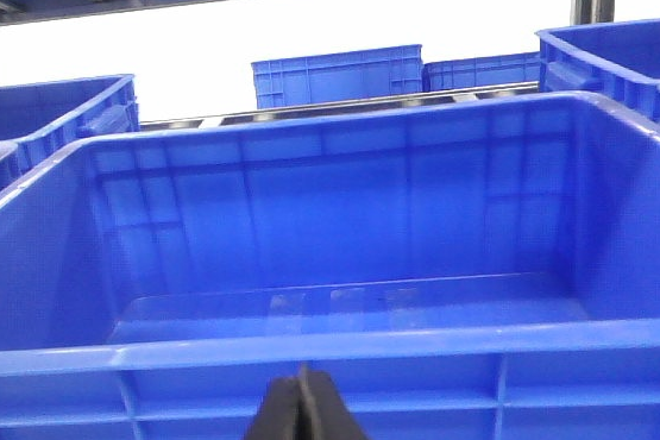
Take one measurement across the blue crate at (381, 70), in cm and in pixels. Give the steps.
Physical size ≈ 39.7 cm
Edge pixels: (254, 85), (421, 68)
Size in the image = √((421 − 254)² + (85 − 68)²) = 168 px
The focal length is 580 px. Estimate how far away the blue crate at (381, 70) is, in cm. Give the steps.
Depth = focal length × physical size ÷ size in the image = 580 × 39.7 ÷ 168 = 137.1 cm
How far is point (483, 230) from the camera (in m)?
0.500
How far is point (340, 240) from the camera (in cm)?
51.5
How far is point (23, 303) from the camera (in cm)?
38.8
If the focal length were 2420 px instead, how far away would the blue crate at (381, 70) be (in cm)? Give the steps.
Depth = focal length × physical size ÷ size in the image = 2420 × 39.7 ÷ 168 = 571.9 cm
